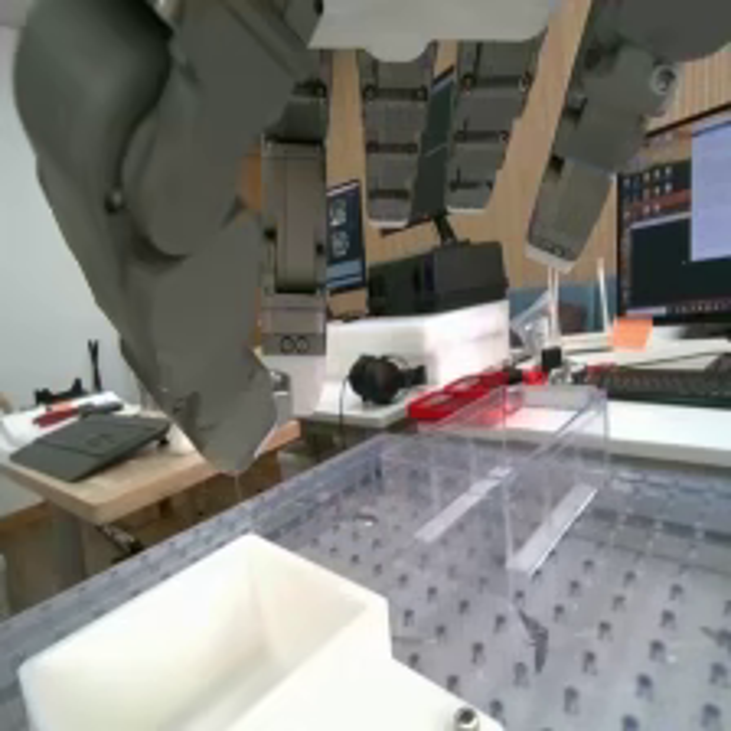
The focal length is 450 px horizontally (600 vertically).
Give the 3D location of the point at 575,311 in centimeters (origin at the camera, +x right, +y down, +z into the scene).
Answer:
(114.1, -21.9, 247.1)

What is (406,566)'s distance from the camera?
31.8 cm

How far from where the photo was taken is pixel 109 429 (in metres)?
1.007

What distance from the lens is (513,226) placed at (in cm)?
291.5

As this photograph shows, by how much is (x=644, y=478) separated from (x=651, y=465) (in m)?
0.316

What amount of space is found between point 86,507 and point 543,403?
685 mm

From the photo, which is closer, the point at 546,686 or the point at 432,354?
the point at 546,686

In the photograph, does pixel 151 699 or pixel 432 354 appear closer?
pixel 151 699

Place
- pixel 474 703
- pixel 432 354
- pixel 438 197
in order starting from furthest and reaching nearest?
pixel 438 197, pixel 432 354, pixel 474 703

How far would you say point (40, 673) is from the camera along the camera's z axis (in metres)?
0.182

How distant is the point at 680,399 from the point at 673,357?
321mm

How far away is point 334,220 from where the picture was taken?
73.06 inches

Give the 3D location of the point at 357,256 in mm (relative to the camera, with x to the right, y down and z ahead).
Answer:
(-51, -319, 1758)

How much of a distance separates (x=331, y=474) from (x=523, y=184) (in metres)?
2.725

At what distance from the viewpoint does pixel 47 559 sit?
2.798m

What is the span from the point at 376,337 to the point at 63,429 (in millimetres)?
835

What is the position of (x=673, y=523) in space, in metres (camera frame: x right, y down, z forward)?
(0.226, 0.090, 0.329)

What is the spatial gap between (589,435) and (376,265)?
1202 mm

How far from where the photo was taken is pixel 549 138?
8.824 feet

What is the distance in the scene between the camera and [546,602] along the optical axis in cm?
26.4

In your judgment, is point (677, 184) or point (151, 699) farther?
point (677, 184)

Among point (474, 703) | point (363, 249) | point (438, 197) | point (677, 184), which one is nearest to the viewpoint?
point (474, 703)

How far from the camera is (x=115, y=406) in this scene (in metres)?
1.444
